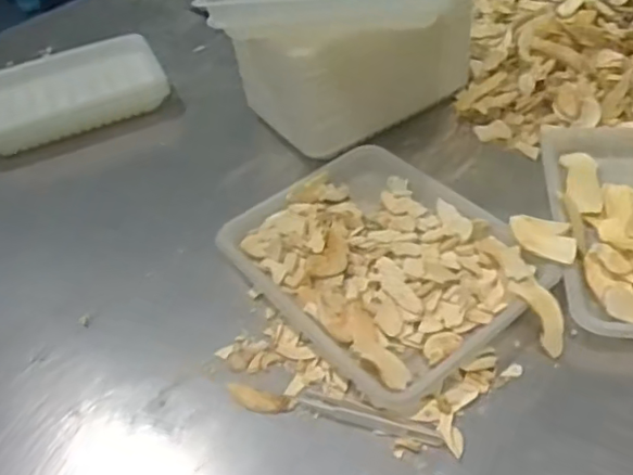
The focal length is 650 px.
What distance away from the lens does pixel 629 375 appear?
1.611 ft

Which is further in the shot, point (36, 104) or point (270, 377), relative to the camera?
point (36, 104)

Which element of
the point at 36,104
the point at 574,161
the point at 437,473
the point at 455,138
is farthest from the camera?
the point at 36,104

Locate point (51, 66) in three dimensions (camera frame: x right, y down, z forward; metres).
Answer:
(-0.340, -0.220, 0.835)

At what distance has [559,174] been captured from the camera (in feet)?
2.091

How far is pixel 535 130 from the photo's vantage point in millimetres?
696

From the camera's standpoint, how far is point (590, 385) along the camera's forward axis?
49.2cm

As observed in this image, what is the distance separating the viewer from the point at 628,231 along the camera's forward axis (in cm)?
56.3

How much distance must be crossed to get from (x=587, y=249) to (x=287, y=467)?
1.033ft

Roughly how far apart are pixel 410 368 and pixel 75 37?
71.6cm

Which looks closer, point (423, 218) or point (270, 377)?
point (270, 377)

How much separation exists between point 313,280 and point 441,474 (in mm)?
195

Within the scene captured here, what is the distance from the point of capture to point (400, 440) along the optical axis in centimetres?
48.0

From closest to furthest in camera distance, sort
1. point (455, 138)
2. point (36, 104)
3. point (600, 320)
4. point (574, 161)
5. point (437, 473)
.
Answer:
point (437, 473) → point (600, 320) → point (574, 161) → point (455, 138) → point (36, 104)

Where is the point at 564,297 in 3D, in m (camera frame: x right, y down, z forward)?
(0.206, 0.050, 0.532)

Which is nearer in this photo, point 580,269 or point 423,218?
point 580,269

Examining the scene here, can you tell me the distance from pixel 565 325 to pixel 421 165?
24.9 centimetres

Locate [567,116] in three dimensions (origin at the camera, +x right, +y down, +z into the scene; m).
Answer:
(0.271, -0.130, 0.680)

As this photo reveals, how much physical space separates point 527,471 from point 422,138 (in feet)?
1.278

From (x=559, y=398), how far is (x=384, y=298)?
159 mm

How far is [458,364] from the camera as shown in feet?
1.661

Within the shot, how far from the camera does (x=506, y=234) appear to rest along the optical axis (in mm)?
583

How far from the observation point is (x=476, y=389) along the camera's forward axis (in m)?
0.498
